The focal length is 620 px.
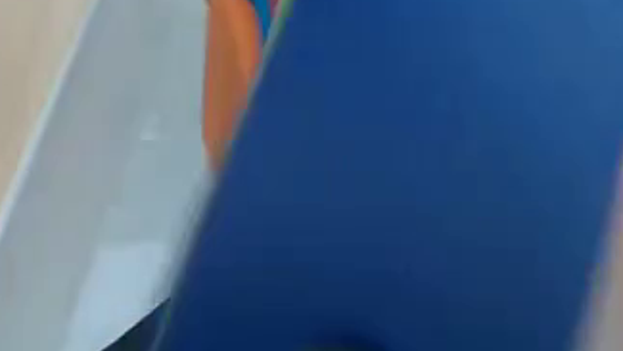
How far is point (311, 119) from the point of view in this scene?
0.066 metres

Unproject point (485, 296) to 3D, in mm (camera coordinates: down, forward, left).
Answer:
(12, 63, -17)

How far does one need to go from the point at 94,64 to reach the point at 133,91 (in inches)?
0.75

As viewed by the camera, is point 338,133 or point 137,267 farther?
point 137,267

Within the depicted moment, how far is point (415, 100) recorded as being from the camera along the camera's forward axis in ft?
0.220

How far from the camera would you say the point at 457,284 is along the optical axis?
0.063m

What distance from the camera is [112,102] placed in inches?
8.91

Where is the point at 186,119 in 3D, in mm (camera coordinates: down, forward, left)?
(-21, 229, 47)

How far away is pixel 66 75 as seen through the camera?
0.227 meters

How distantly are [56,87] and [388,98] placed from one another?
7.45 inches

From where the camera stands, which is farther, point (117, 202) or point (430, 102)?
point (117, 202)

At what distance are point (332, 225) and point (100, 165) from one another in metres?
0.168

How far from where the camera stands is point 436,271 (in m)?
0.063

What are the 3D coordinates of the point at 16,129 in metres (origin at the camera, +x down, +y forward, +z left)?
(-0.016, 0.212, 0.105)

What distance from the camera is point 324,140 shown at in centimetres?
6.6

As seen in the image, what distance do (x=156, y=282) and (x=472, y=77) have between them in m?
0.153

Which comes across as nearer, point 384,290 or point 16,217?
point 384,290

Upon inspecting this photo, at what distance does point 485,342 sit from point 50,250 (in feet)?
0.551

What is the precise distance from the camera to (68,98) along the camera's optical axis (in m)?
0.222

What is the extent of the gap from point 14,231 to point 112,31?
0.090m

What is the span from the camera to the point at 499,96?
0.223 feet
